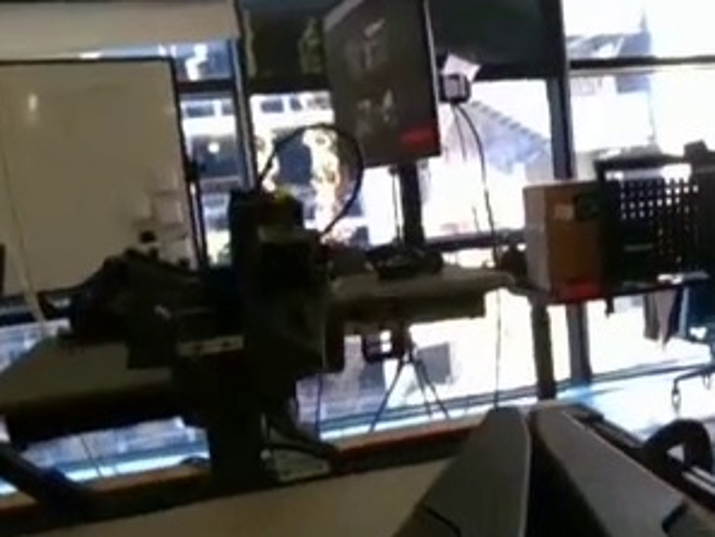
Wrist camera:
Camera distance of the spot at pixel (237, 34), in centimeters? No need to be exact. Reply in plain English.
The spot at pixel (237, 34) sits 371 cm from the camera.
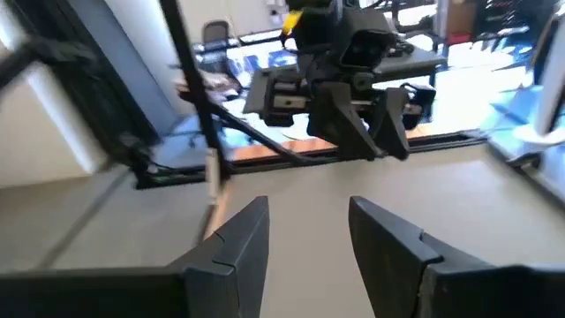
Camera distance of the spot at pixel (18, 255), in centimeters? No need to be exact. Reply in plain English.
The spot at pixel (18, 255) sits 205 cm from the camera.
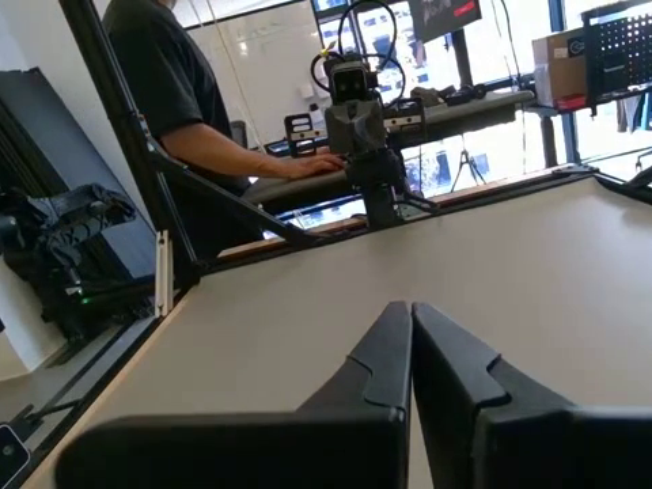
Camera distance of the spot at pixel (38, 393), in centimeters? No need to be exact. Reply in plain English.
The spot at pixel (38, 393) sits 271 cm from the camera.
